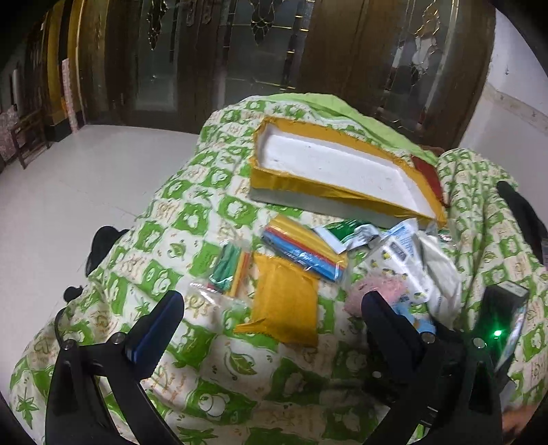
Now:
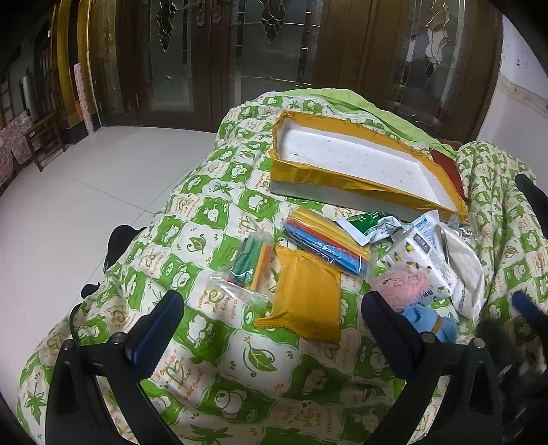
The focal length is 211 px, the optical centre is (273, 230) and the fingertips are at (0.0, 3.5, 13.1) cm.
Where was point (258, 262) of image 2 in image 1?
[236, 269]
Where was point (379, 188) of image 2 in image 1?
[357, 196]
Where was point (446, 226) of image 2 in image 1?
[424, 234]
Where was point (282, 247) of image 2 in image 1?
[260, 254]
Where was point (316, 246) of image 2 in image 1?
[294, 254]
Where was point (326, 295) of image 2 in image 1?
[303, 301]
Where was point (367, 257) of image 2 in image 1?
[344, 264]
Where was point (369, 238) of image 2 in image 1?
[346, 246]
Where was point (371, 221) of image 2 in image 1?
[348, 229]
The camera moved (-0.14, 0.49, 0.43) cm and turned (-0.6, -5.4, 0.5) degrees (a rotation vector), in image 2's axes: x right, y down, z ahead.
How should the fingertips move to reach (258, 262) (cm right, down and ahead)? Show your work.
In image 1: (236, 269)
Lens distortion: small
Without the rotation = (236, 269) rotated by (0.6, 5.4, -0.5) degrees = (257, 267)
Shift in y = 267 - 262 = 5 px, too small to triangulate
Depth by eye ~ 16.3 cm
Right of the camera = (x - centre x) * depth / focal length = (258 - 273) * 16.3 / 211 = -1.2 cm
Down from the camera = (y - centre y) * depth / focal length = (262 - 230) * 16.3 / 211 = 2.5 cm
From the fingertips = (right, down, depth) - fingertips = (-1.2, 2.5, 16.3) - (0.0, 3.5, 13.1) = (-1.2, -1.0, 3.2) cm
Is that point where the fingertips would close? no
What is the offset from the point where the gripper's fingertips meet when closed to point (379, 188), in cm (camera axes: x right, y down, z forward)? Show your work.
In image 1: (357, 196)
Lens distortion: too large to triangulate
Depth by eye ~ 20.1 cm
Right of the camera ~ 11.3 cm
Down from the camera ~ -4.5 cm
From the fingertips = (right, down, depth) - fingertips = (11.3, -4.5, 20.1) - (0.0, 3.5, 13.1) = (11.3, -8.0, 7.0) cm
Is that point where the fingertips would close? no
